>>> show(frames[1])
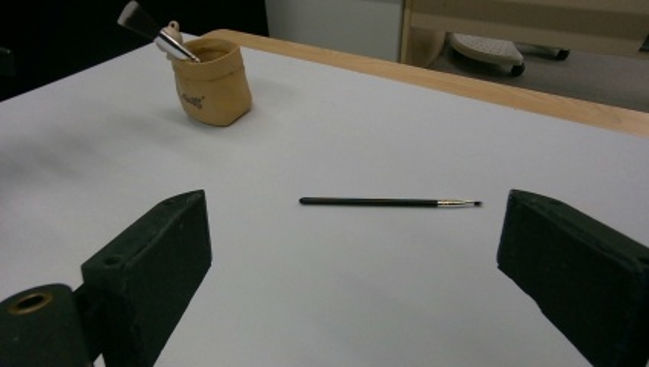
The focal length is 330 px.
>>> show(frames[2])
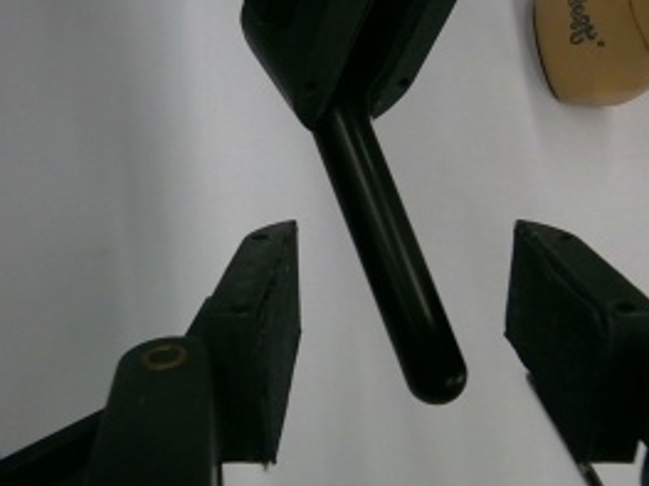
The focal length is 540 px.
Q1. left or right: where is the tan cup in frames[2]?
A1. Right

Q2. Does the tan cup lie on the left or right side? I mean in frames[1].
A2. Left

